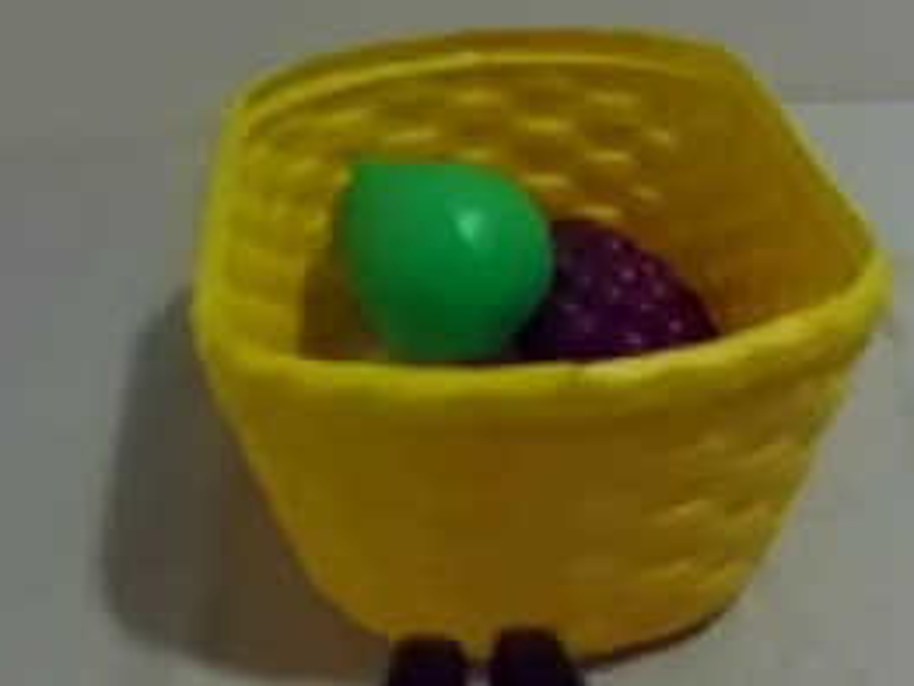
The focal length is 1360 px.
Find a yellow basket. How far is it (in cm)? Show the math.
Pixel: (506, 495)
Opposite edges: (197, 343), (863, 343)
Apparent size = 863 − 197 = 666 px
True size ≈ 16.7 cm
Depth = focal length × true size ÷ apparent size = 1360 × 16.7 ÷ 666 = 34.1 cm
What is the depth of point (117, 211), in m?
0.643
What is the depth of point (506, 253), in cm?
43.5
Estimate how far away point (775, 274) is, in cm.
41.9
